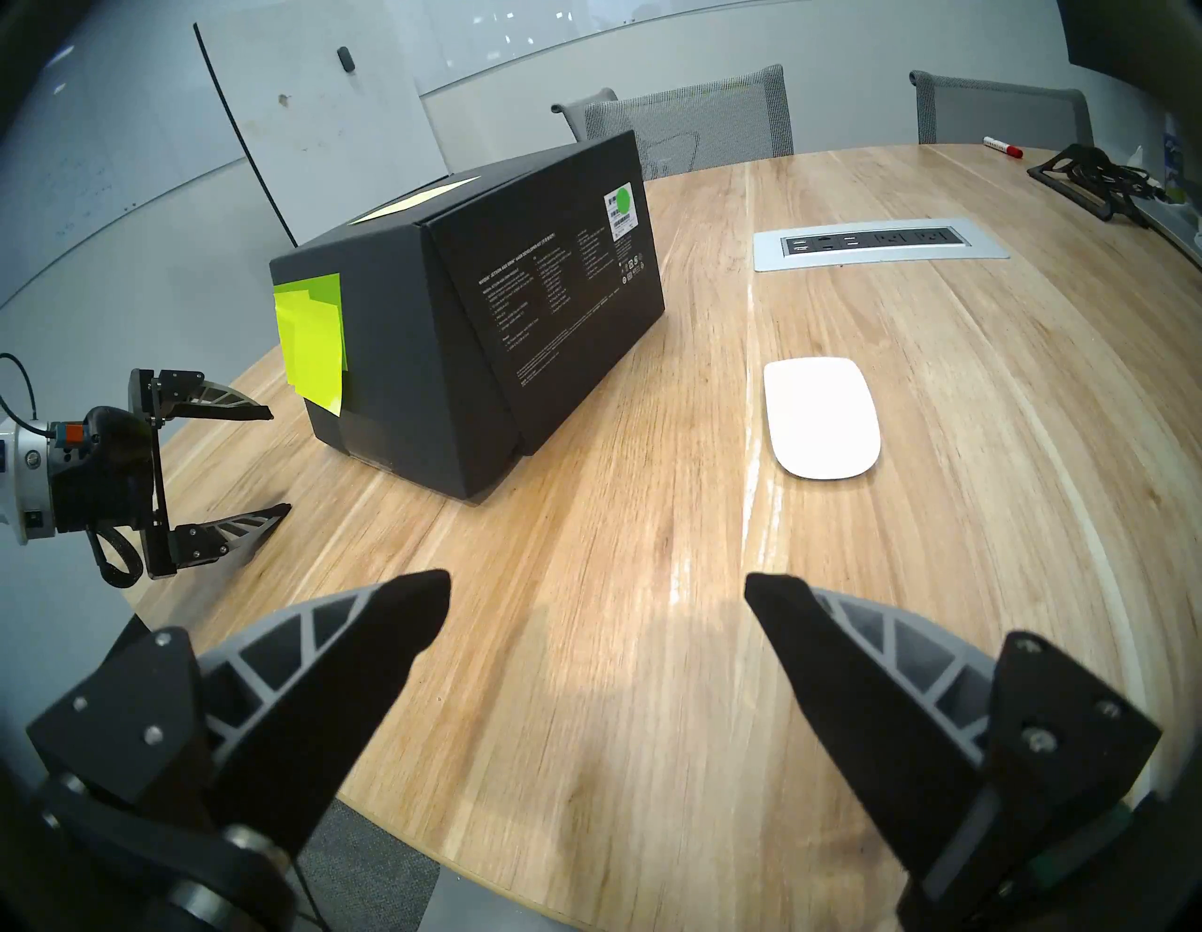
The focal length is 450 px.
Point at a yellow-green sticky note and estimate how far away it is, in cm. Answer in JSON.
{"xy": [306, 306], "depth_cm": 30.6}
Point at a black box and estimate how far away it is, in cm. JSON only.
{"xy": [494, 299], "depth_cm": 25.4}
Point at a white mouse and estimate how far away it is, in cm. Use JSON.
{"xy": [824, 428], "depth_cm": 24.6}
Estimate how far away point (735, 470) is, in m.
0.252
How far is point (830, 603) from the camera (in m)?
0.082
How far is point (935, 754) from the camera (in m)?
0.050
